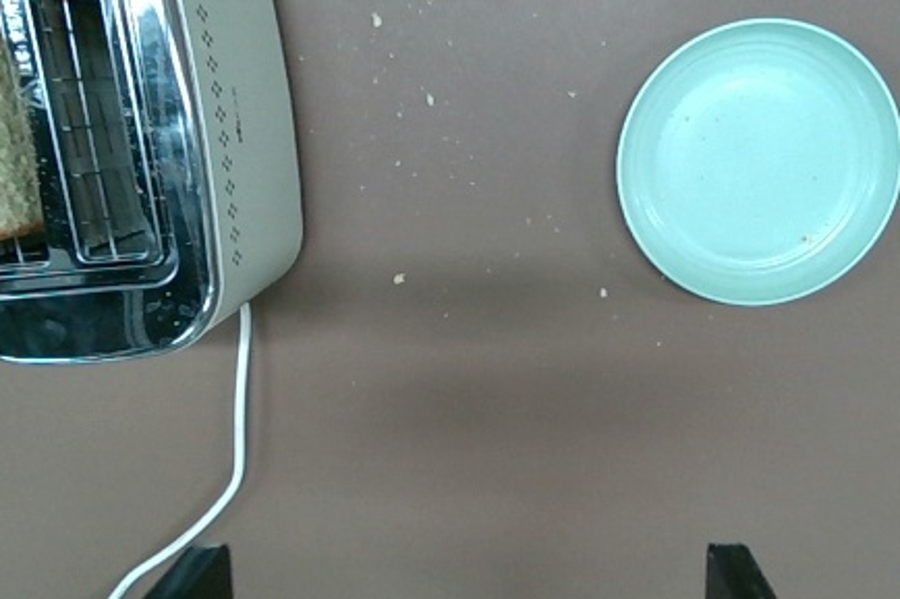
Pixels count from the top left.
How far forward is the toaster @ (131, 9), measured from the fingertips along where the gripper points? Still 233 millimeters.
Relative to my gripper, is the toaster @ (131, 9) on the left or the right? left
